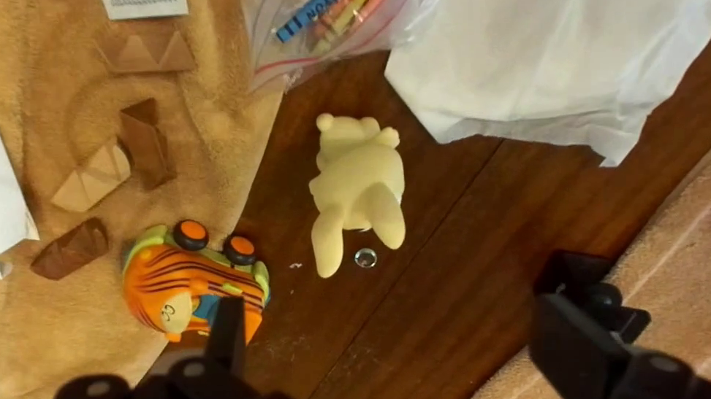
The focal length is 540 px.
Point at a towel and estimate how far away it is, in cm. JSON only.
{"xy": [58, 331], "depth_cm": 51.6}
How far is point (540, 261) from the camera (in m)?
0.45
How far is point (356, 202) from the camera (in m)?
0.32
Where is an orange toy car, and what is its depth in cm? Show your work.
Position in the image: (181, 274)
Edges: (123, 280), (269, 281)
Span in pixels = sqrt((269 - 123)**2 + (281 - 280)**2) = 146 px
Real span ~ 11.7 cm
Distance from the camera = focal length * real span / span in pixels = 540 * 11.7 / 146 = 43.3 cm
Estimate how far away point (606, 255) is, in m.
0.45
